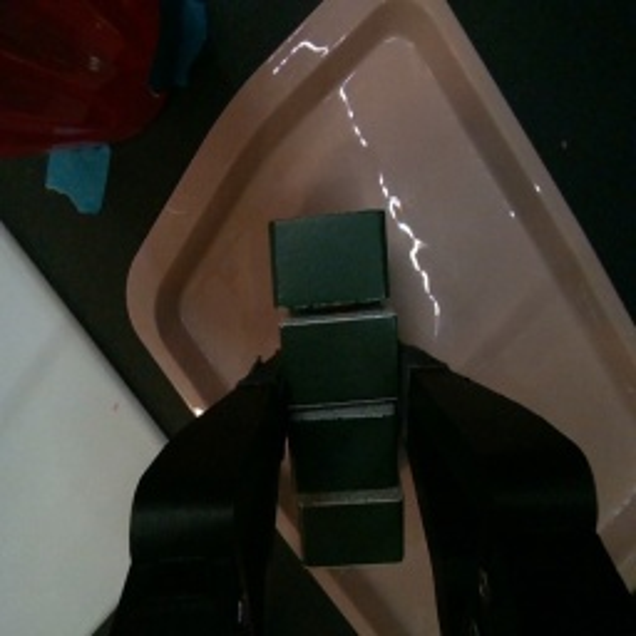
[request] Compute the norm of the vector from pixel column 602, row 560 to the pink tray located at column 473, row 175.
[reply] 13.2 cm
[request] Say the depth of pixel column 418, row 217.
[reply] 17.4 cm
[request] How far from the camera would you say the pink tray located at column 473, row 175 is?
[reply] 17.1 cm
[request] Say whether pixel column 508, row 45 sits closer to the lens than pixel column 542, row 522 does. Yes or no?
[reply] no
